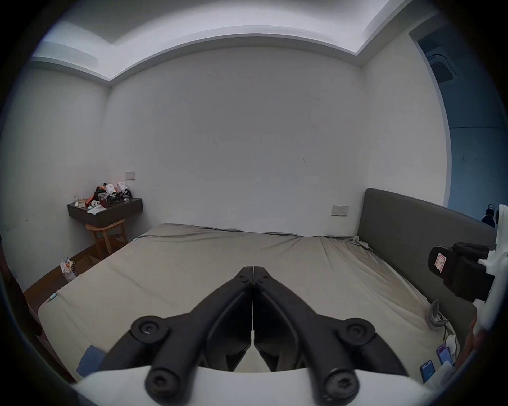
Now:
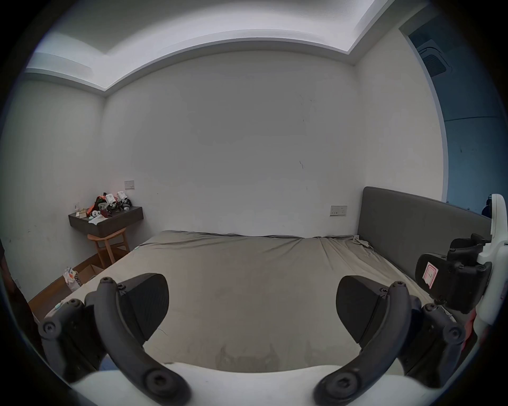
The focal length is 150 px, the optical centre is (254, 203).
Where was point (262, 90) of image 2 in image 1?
[269, 86]
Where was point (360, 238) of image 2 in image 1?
[360, 239]
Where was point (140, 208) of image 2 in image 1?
[140, 200]
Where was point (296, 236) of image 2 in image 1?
[296, 235]
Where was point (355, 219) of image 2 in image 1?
[356, 220]
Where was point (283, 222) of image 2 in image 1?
[284, 219]
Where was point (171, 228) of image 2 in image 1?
[170, 221]
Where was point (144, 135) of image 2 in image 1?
[147, 126]
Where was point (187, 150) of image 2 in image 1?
[191, 142]
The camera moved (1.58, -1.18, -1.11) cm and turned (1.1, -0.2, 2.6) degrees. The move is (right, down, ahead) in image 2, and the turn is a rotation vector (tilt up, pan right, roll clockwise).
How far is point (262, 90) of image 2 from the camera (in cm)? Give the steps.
In image 1: (269, 86)
Lens distortion: too large to triangulate
Estimated depth ≈ 108.4 cm
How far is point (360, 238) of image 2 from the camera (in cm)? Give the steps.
In image 1: (360, 239)
Lens distortion: too large to triangulate
Estimated depth ≈ 119.9 cm
